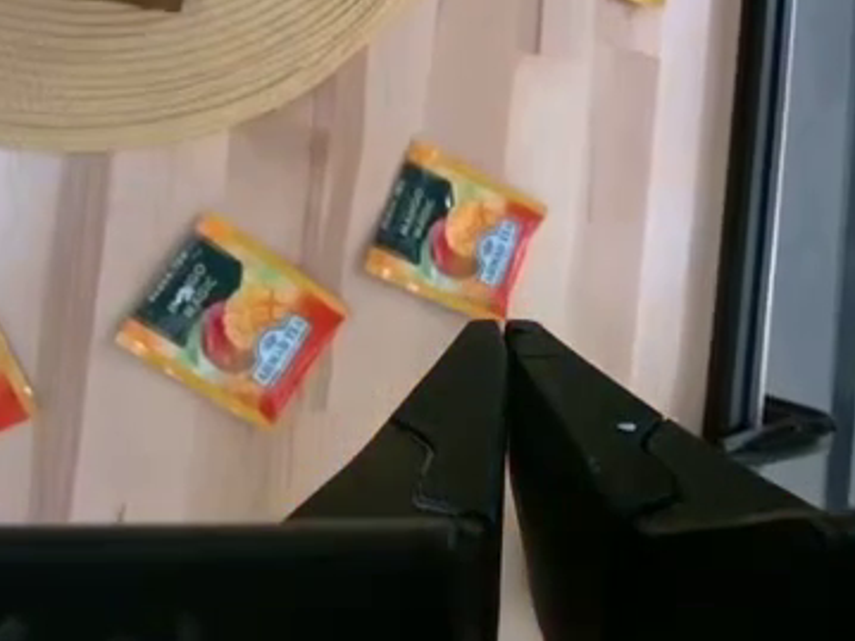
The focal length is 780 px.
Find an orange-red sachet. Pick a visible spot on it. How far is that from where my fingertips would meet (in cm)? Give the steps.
Where the fingertips would meet: at (518, 361), depth ≈ 10.9 cm
Orange-red sachet: at (448, 237), depth ≈ 36.8 cm
Ahead = object depth − fingertip depth = 36.8 − 10.9 = 25.9 cm
Right of the fingertips ≈ -0.8 cm
Down from the fingertips ≈ -1.5 cm
Distance = √(ahead² + right² + down²) = √(25.9² + (-0.8)² + (-1.5)²) = 26.0 cm
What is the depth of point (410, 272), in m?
0.361
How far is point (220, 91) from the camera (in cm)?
32.8
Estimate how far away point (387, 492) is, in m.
0.061
